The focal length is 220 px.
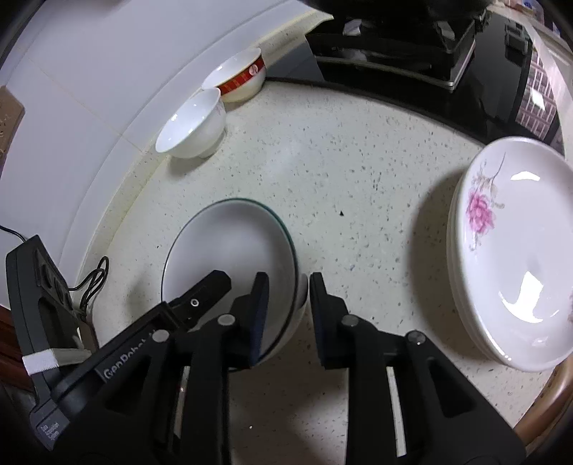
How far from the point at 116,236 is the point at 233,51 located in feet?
1.376

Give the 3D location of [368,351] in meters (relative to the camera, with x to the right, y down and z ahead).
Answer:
(0.025, 0.039, 0.060)

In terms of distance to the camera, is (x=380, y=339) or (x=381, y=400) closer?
(x=381, y=400)

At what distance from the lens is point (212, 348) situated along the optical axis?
0.061 metres

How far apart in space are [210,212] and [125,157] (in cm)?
27.2

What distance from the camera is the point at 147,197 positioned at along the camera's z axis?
336 mm

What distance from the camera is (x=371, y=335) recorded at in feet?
0.221

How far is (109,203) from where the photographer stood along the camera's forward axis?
292 mm

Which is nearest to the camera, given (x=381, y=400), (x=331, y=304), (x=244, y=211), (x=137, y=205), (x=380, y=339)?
(x=381, y=400)

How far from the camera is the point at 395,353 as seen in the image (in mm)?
65

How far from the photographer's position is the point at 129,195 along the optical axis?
316mm

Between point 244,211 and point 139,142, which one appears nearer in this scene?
point 244,211

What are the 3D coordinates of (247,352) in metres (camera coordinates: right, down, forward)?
(-0.014, 0.042, 0.067)

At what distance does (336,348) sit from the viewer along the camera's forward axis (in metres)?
0.069

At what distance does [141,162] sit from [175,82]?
0.492 feet

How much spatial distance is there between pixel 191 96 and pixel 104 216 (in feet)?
0.876

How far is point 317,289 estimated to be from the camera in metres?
0.105
